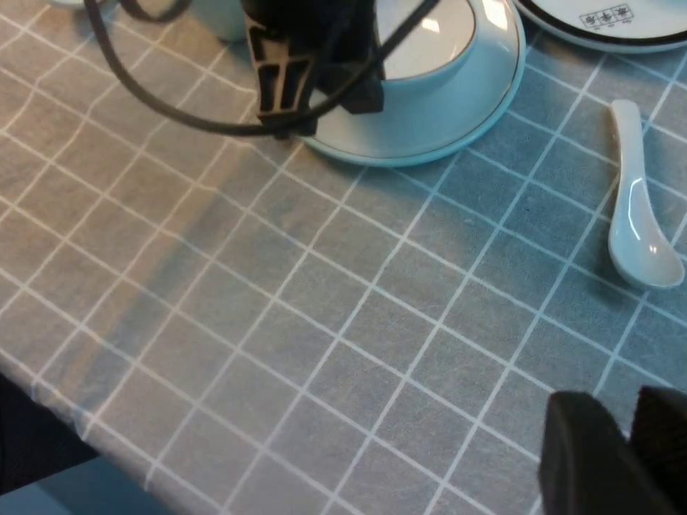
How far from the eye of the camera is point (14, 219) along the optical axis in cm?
45.0

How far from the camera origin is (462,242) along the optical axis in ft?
1.360

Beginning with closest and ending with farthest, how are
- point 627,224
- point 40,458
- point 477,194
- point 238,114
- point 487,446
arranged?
point 487,446
point 627,224
point 477,194
point 238,114
point 40,458

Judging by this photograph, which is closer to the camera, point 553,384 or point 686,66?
point 553,384

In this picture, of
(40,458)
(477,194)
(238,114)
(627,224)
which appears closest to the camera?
(627,224)

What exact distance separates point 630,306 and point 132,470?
12.29 inches

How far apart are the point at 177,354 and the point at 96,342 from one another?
52 mm

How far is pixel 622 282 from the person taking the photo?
1.295ft

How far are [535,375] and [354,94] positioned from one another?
0.638ft

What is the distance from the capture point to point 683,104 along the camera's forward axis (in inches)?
17.16

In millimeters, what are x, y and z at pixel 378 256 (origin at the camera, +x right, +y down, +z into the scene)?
(23, -1, 416)

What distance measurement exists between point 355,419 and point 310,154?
18.2 centimetres

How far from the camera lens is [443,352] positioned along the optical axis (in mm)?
389

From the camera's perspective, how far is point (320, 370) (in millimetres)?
393

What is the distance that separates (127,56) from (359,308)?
0.262 m

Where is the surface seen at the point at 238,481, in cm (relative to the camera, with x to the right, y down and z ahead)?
(-6.0, 12.8, 37.3)

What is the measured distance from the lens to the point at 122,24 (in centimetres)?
50.3

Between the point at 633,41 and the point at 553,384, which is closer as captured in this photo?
the point at 553,384

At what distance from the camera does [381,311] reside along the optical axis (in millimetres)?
402

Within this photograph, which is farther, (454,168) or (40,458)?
(40,458)

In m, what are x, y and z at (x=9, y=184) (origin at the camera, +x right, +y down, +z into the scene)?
(-0.228, -0.050, 0.460)

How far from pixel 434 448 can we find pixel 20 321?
270mm

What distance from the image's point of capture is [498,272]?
404mm
